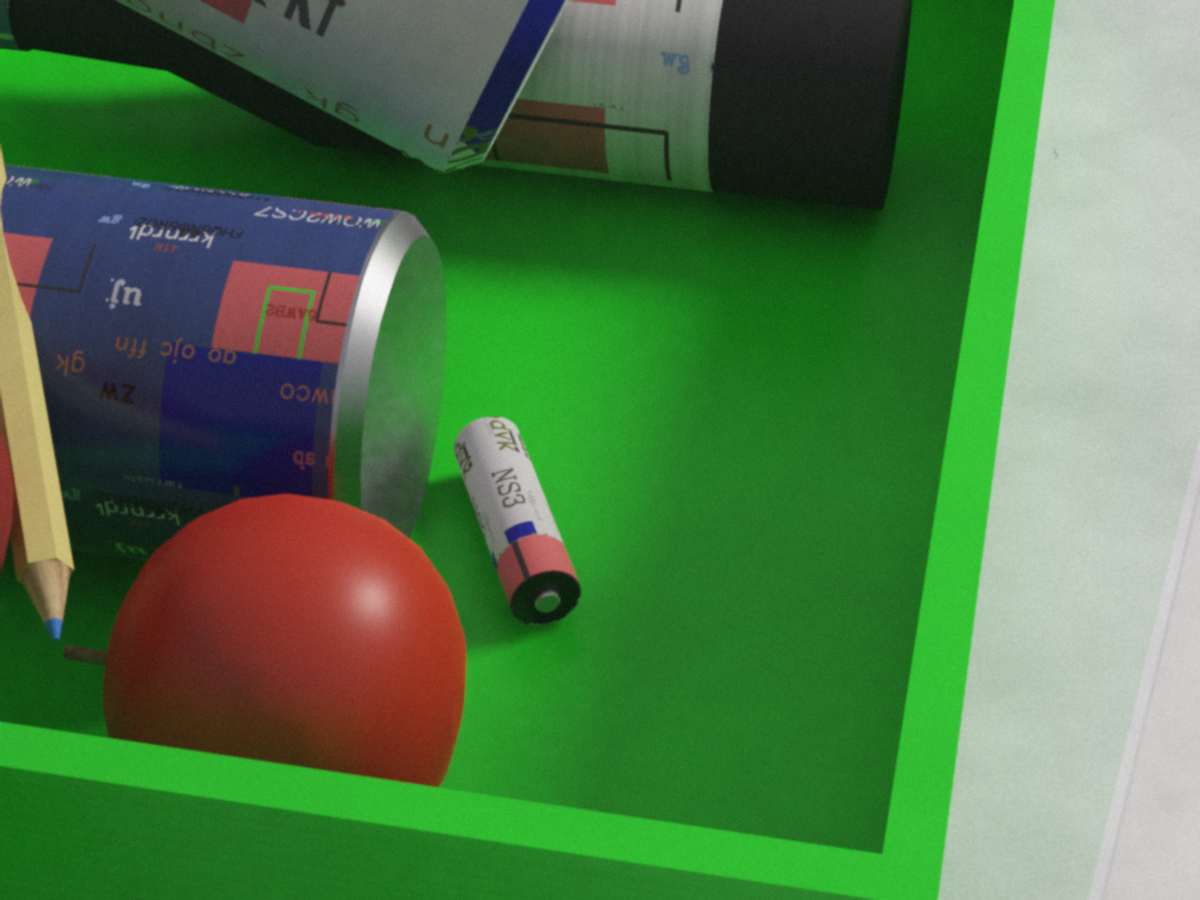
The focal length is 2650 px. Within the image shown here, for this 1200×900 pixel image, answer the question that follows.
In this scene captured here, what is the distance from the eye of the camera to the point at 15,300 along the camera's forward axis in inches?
19.19

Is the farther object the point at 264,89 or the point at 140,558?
the point at 264,89

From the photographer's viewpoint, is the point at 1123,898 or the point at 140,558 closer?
the point at 140,558

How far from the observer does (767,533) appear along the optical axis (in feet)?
1.781

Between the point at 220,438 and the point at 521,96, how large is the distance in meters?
0.156

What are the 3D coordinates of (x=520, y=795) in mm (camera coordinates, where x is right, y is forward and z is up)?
(-15, 486, -63)

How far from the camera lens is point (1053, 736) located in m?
0.503

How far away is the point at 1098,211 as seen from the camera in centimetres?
63.9

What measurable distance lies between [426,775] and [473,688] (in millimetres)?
61

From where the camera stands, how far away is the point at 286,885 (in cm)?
39.7

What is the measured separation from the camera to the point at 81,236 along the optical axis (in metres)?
0.496

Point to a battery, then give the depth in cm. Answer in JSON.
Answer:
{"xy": [516, 522], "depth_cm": 52.4}

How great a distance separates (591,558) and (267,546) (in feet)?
0.363

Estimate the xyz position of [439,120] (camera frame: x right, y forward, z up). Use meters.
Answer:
(-0.032, 0.534, 0.066)

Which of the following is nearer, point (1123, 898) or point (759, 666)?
point (759, 666)

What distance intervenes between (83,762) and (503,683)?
129mm

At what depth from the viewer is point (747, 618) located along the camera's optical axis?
52.3 centimetres

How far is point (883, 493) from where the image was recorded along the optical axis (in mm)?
553
